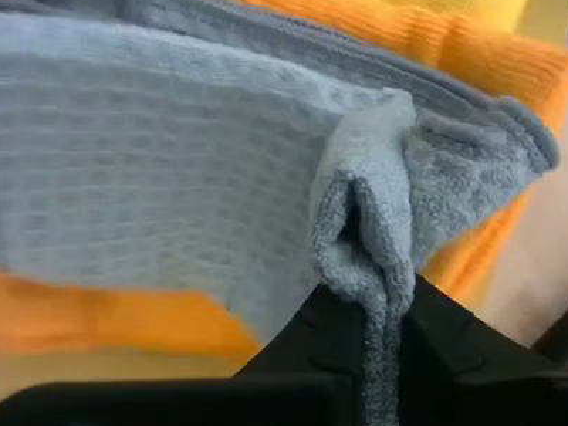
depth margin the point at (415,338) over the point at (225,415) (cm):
3.7
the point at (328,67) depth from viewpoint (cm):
12.6
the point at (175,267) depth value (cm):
14.8
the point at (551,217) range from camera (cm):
22.1
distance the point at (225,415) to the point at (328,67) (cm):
10.7
